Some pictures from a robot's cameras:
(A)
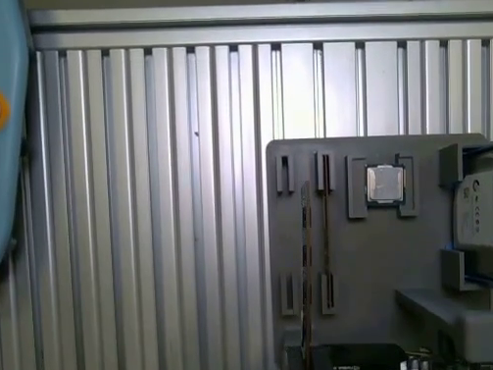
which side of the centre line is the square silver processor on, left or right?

right

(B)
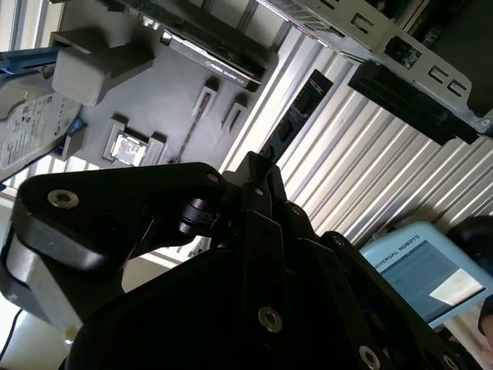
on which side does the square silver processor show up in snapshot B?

left

